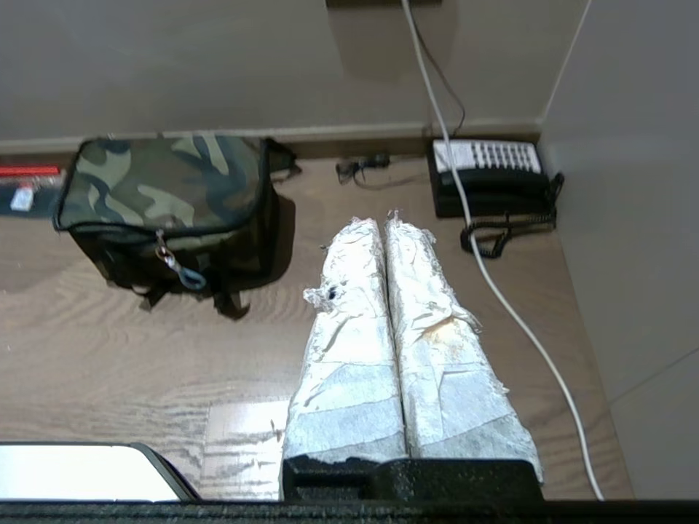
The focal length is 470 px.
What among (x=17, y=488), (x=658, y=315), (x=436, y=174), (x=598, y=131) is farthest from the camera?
(x=436, y=174)

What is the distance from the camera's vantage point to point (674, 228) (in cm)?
54.3

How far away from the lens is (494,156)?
90.0 cm

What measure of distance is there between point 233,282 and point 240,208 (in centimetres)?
16.5

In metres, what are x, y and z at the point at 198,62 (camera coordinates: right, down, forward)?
(-0.253, -0.333, 0.782)

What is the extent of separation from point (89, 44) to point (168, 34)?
0.14m

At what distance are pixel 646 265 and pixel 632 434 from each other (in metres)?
0.24

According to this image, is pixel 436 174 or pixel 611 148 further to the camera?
pixel 436 174

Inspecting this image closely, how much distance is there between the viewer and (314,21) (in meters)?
0.73

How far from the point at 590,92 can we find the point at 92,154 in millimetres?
796

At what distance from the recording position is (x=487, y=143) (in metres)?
0.92

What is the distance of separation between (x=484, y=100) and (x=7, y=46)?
810 mm

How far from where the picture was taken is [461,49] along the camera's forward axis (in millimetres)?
777

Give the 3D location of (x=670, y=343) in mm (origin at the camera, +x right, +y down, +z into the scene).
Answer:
(378, 96, 557)

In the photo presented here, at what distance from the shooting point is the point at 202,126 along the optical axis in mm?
909

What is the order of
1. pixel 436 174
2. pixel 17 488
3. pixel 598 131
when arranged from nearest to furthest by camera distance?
pixel 17 488 < pixel 598 131 < pixel 436 174

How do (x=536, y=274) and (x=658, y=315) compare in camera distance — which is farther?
(x=536, y=274)

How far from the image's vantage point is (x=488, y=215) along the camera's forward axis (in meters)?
0.87

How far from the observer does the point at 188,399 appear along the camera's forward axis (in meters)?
0.73

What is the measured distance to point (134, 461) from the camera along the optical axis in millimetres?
440

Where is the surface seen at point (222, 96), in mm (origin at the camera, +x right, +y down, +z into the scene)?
(-229, -297, 843)

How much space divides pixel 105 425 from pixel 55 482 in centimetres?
29.8

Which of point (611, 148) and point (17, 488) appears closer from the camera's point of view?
point (17, 488)
